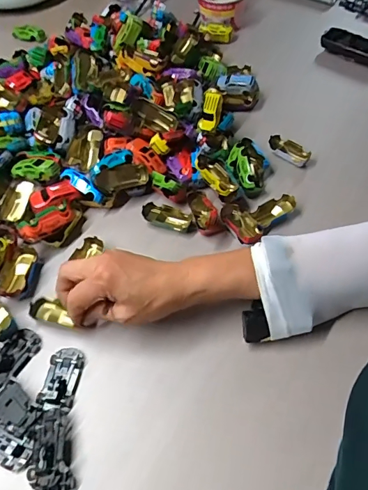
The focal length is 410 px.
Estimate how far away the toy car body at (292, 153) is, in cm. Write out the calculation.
Edges: (268, 139), (308, 161)
True size ≈ 6.6 cm
Apparent size = √((308 − 268)² + (161 − 139)²) = 46 px
Distance = focal length × true size ÷ apparent size = 410 × 6.6 ÷ 46 = 58.8 cm
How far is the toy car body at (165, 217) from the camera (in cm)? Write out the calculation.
Edges: (141, 210), (194, 224)
True size ≈ 7.0 cm
Apparent size = √((194 − 141)² + (224 − 210)²) = 55 px
Distance = focal length × true size ÷ apparent size = 410 × 7.0 ÷ 55 = 52.2 cm
